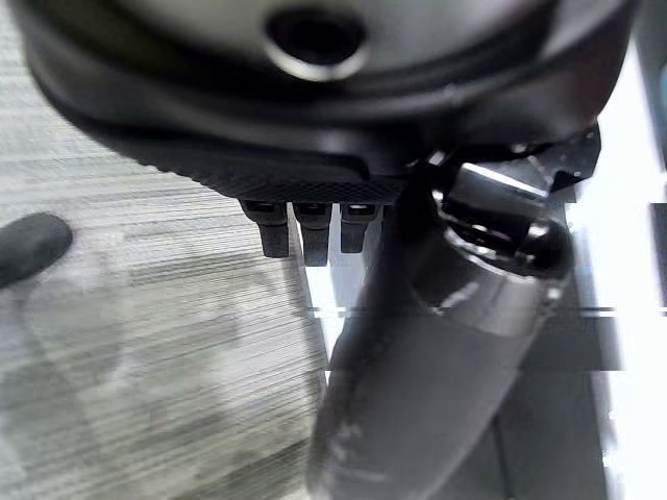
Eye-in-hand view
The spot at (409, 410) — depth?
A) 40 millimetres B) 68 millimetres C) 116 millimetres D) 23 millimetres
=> B
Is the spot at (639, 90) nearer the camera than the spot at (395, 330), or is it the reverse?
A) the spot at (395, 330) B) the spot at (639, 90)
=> A
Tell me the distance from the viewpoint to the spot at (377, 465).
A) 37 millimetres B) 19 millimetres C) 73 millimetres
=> C
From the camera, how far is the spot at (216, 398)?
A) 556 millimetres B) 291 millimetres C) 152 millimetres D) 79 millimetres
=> A
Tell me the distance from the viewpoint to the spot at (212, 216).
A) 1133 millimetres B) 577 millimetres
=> B
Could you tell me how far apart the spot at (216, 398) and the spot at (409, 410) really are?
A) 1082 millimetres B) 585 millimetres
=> B
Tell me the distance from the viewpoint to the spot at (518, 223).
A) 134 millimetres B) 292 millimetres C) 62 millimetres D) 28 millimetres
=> C
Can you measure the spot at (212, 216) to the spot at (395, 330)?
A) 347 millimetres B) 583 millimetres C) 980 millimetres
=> B
